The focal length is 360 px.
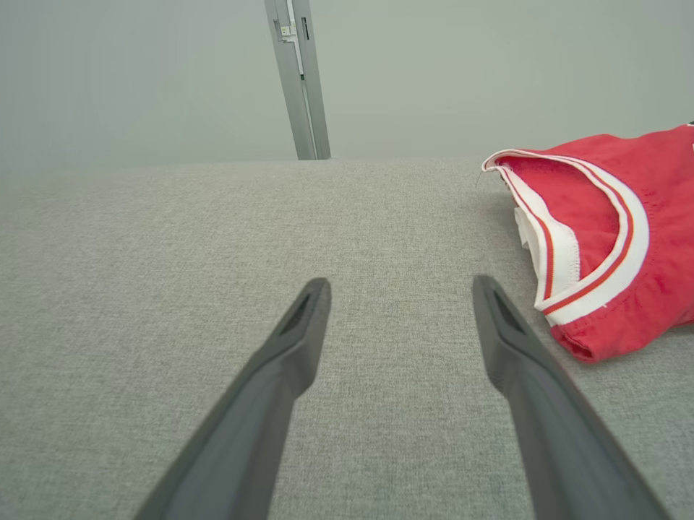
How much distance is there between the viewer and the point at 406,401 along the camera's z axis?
0.183m

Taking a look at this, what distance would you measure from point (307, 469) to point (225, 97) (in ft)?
2.452

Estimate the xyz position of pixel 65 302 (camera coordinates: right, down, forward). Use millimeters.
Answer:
(-198, 30, 271)

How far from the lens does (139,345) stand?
230 millimetres

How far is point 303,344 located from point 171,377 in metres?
0.161

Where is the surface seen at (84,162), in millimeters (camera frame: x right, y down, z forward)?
(-606, -226, 886)

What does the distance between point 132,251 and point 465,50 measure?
2.046 ft

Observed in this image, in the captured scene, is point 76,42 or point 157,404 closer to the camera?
point 157,404

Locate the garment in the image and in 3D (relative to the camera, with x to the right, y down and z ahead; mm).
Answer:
[685, 230], at (199, -17, 186)

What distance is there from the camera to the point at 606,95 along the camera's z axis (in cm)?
62.1

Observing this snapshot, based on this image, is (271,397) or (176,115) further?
(176,115)

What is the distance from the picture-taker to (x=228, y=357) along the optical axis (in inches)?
8.50

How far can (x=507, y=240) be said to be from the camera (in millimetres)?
269

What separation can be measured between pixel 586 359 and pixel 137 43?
867 mm

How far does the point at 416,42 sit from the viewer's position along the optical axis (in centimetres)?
63.0

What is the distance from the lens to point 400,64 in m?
0.659

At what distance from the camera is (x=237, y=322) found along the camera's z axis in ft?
0.770

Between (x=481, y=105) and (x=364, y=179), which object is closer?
(x=364, y=179)
